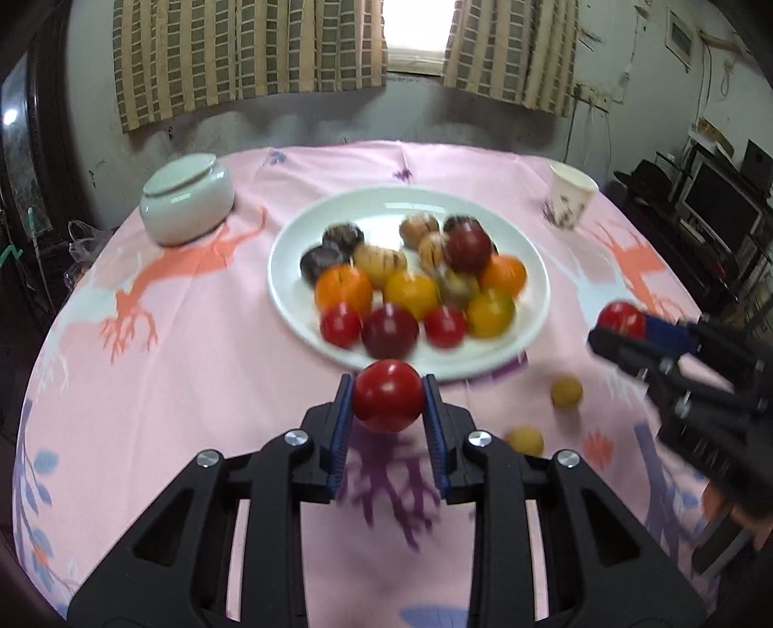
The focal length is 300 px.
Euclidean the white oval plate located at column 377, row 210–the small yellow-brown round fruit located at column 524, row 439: 28 cm
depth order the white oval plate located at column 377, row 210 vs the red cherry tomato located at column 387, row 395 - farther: the white oval plate
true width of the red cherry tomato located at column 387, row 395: 3 cm
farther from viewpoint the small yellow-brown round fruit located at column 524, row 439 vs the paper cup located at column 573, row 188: the paper cup
